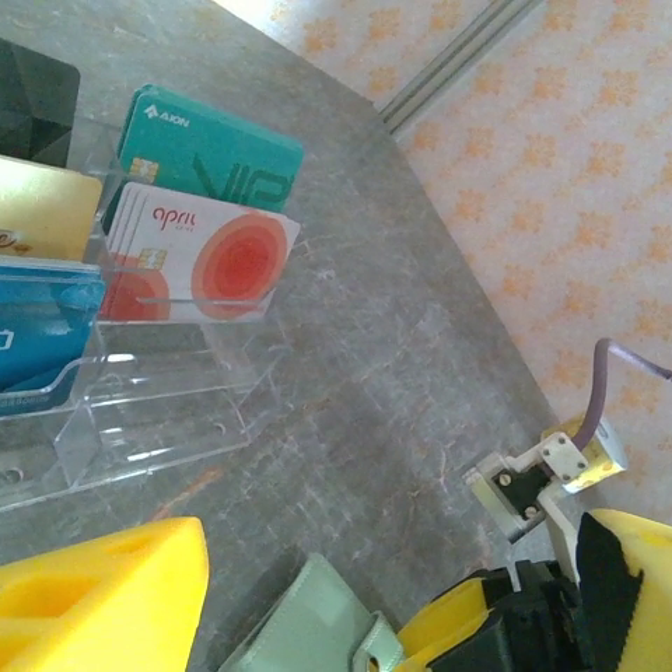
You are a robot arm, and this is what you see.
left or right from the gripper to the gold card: left
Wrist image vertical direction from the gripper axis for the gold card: up
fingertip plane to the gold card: 0.096 m
